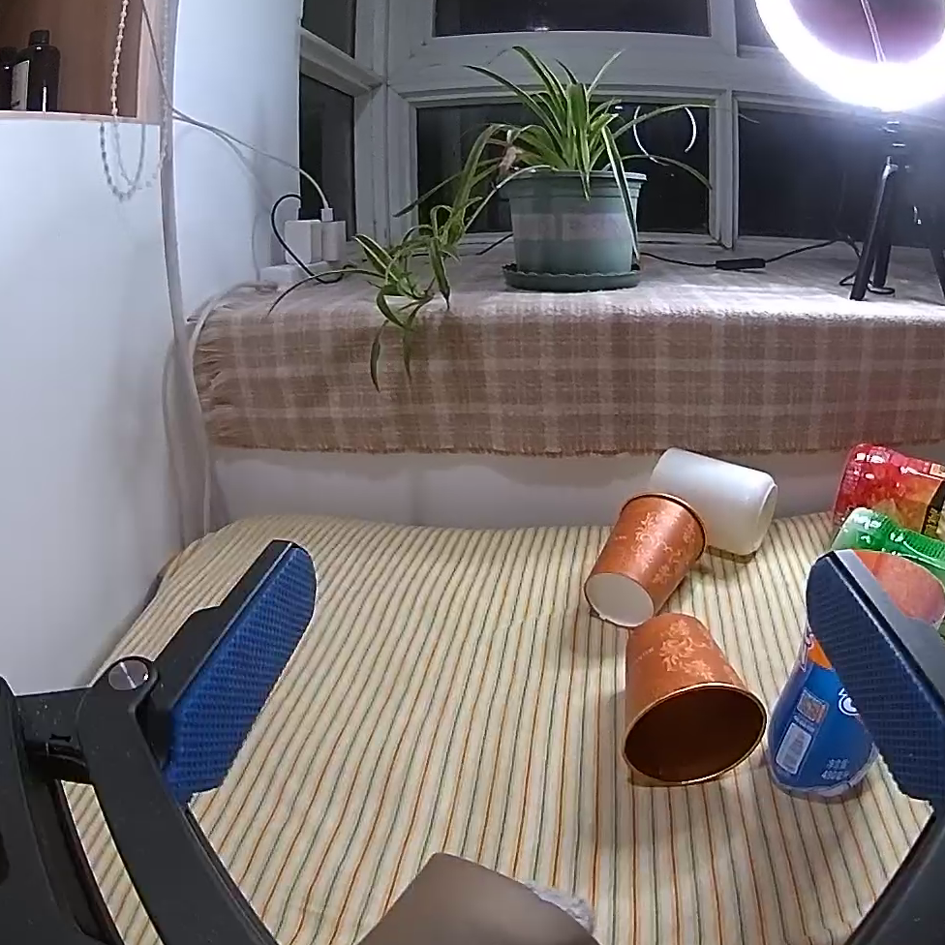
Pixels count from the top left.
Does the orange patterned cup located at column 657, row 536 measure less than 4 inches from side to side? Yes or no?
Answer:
yes
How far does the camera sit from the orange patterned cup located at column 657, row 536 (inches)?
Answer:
The camera depth at the orange patterned cup located at column 657, row 536 is 15.7 inches.
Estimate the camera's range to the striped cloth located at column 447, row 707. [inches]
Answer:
The striped cloth located at column 447, row 707 is at a depth of 12.5 inches.
